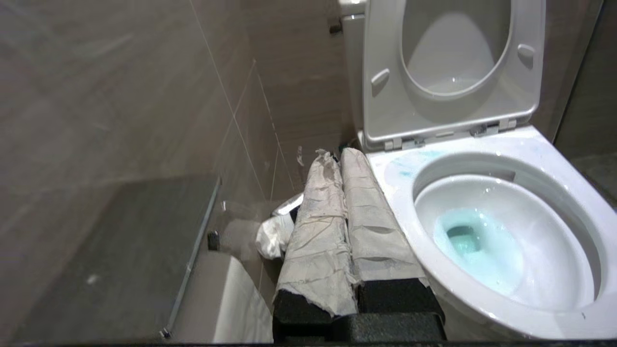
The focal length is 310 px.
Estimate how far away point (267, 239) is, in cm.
76.3
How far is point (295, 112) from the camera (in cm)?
109.2
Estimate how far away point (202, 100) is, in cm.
54.7
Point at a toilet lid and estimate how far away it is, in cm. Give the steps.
Position in the image: (453, 56)
Edge pixels: (364, 74), (541, 74)
Span in pixels = 541 − 364 = 177 px
True span ≈ 37.7 cm
Depth = focal length × true span ÷ span in pixels = 310 × 37.7 ÷ 177 = 66.0 cm
